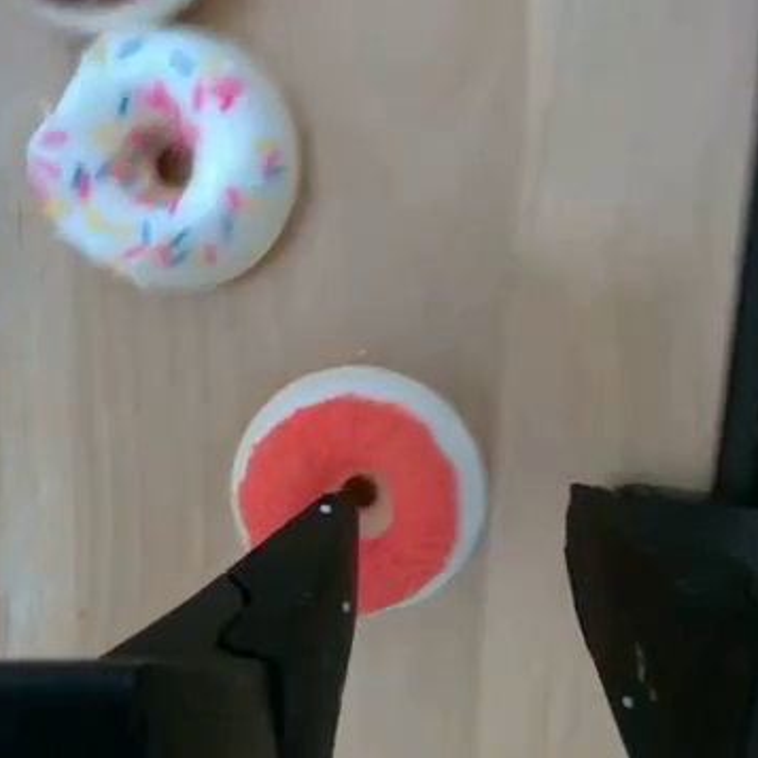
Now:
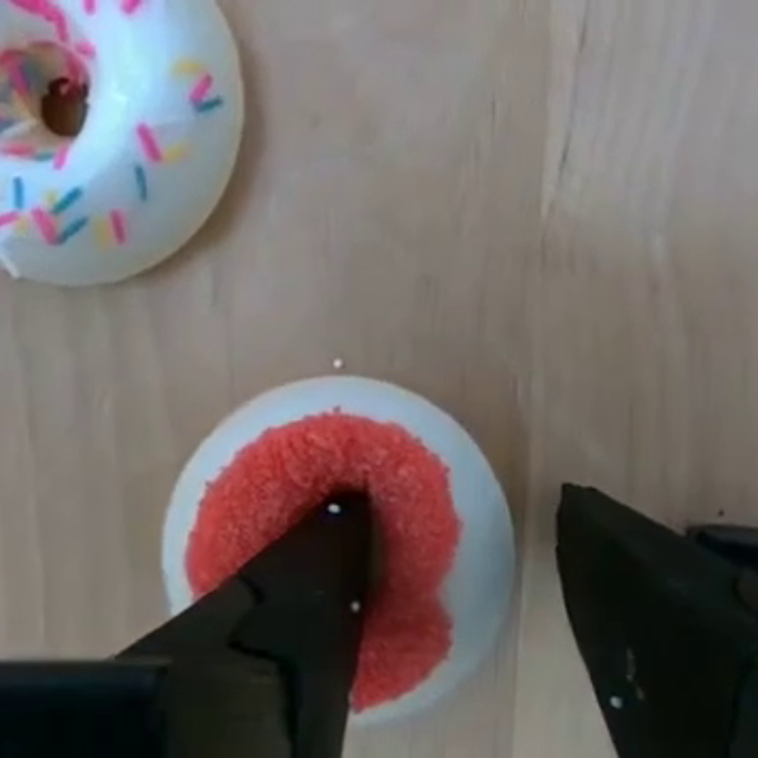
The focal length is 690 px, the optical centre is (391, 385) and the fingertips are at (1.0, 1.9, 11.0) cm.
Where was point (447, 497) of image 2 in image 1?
[432, 457]
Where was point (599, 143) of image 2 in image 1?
[559, 195]
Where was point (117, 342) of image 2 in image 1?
[204, 332]
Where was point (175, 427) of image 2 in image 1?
[241, 397]
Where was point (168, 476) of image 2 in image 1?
[236, 435]
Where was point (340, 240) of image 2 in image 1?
[366, 261]
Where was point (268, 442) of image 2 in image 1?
[299, 418]
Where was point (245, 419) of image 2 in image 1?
[286, 398]
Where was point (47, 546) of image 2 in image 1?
[145, 483]
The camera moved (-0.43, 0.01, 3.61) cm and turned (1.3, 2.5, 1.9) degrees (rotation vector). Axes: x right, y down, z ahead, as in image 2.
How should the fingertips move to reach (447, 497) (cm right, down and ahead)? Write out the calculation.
Same point in image 1: (432, 457)
Lens distortion: small
With the camera's turn undone = (432, 457) rotated by (-1.3, -2.5, -1.9) degrees = (405, 472)
Disparity in x = 405 - 447 = -42 px
Pixels from centre = 405 - 391 = 14 px
Depth = (focal length · move right - pixels from centre · move ahead) / disparity = (690 · (-0.43) - 14 · 3.61) / (-42) = (-296.7 - 50.54) / (-42) = -347.24 / (-42) = 8.3 cm
Right of the camera = (x - centre x) · depth / focal length = (447 - 391) · 8.3 / 690 = 0.7 cm
Down from the camera = (y - centre y) · depth / focal length = (497 - 385) · 8.3 / 690 = 1.3 cm
Offset = (right, down, depth) - fingertips = (0.7, 1.3, 8.3) - (1.0, 1.9, 11.0) = (-0.3, -0.6, -2.7) cm
Would closing now pinch that exact spot? maybe
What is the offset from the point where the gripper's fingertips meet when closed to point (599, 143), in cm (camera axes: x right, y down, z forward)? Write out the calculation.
Same point in image 1: (559, 195)
Lens distortion: small
With the camera's turn undone = (559, 195) rotated by (-1.3, -2.5, -1.9) degrees = (521, 209)
Disparity in x = 521 - 599 = -78 px
Pixels from centre = 521 - 391 = 130 px
Depth = (focal length · move right - pixels from centre · move ahead) / disparity = (690 · (-0.43) - 130 · 3.61) / (-78) = (-296.7 - 469.3) / (-78) = -766 / (-78) = 9.8 cm
Right of the camera = (x - centre x) · depth / focal length = (599 - 391) · 9.8 / 690 = 3.0 cm
Down from the camera = (y - centre y) · depth / focal length = (143 - 385) · 9.8 / 690 = -3.4 cm
Offset = (right, down, depth) - fingertips = (3.0, -3.4, 9.8) - (1.0, 1.9, 11.0) = (2.0, -5.3, -1.2) cm
Would closing now pinch that exact spot? no
